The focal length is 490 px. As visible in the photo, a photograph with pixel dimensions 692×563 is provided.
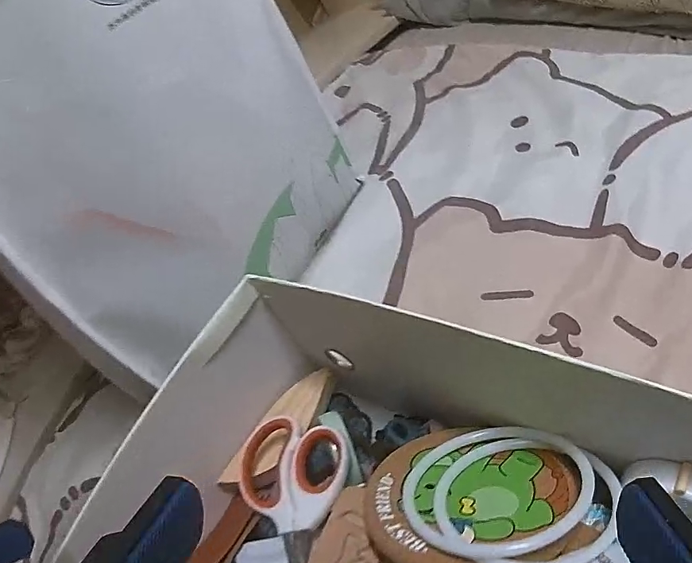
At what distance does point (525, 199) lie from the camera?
1.237ft

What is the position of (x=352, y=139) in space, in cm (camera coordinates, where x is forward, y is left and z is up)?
(53.2, -0.4, 15.8)

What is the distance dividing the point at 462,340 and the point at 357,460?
0.101 m

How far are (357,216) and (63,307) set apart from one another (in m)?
0.264

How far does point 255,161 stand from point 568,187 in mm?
246

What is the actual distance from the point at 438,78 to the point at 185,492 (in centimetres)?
56.1

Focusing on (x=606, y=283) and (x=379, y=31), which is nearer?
(x=606, y=283)

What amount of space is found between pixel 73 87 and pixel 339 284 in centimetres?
24.8

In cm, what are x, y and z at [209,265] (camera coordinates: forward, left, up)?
(32.7, 9.3, 1.2)

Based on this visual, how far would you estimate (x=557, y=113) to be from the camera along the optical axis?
0.430m

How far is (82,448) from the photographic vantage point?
1.289 feet

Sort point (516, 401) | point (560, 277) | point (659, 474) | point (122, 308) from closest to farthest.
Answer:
point (659, 474), point (516, 401), point (122, 308), point (560, 277)

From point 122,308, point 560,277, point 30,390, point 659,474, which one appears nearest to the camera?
point 659,474

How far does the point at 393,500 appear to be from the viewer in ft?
0.654

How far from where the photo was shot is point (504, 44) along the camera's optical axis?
556 millimetres

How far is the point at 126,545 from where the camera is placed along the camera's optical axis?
8.2 centimetres

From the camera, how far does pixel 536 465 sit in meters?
0.202

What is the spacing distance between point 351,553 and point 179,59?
296 millimetres

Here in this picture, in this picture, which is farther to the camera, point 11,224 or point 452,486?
point 11,224

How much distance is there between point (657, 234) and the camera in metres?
0.306

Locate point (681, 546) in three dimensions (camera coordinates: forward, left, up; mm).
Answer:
(67, -63, -49)

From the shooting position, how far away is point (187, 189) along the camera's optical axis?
30.5 centimetres
